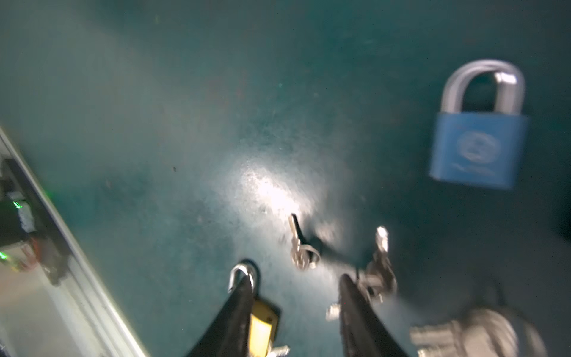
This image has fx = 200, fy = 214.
<question>How far do the fingertips need to slide left or right to match up with the blue padlock at (478,140) in metres?</question>
<answer>0.067 right</answer>
<question>how far in front of the tool tip is the blue padlock at (478,140), along the approach
Report lengths in metres.</question>
<answer>0.007</answer>
